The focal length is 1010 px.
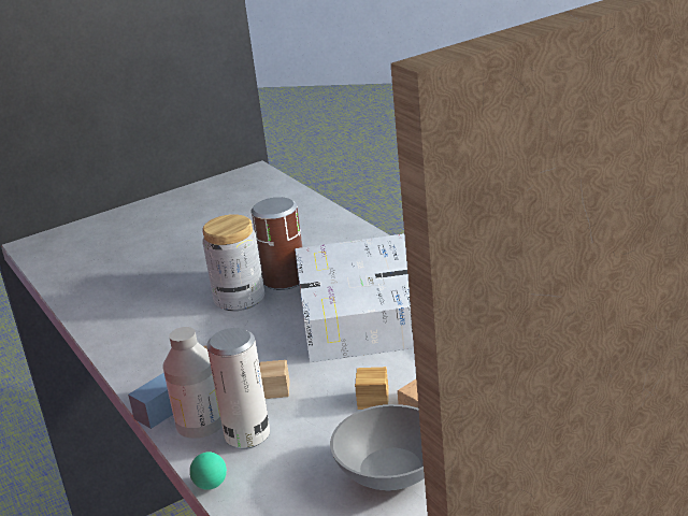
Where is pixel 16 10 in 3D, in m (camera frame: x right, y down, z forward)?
(-0.517, -0.391, 1.575)

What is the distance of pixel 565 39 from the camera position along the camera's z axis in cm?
46.3

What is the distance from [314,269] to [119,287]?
13.13 inches

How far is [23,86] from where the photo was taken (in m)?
1.623

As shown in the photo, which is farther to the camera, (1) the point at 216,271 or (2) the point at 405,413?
(1) the point at 216,271

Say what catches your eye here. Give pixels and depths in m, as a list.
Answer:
- bottle (190,386): 1.135 m
- jar (232,262): 1.378 m
- bowl (381,446): 1.113 m
- can (239,387): 1.099 m

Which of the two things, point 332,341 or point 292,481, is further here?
point 332,341

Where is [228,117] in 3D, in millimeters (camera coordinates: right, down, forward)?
(-212, -257, 1843)

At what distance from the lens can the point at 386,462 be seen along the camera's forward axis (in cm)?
109.2

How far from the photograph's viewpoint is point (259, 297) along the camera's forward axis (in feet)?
4.671

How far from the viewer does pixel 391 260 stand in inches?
54.07

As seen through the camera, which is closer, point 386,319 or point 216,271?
point 386,319

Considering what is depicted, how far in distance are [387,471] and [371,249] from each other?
406 millimetres

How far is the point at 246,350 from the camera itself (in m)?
1.086

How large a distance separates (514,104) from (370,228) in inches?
45.27

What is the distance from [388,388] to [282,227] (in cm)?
31.5

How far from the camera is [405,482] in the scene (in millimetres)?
1021

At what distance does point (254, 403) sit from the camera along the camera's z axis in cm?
111.7
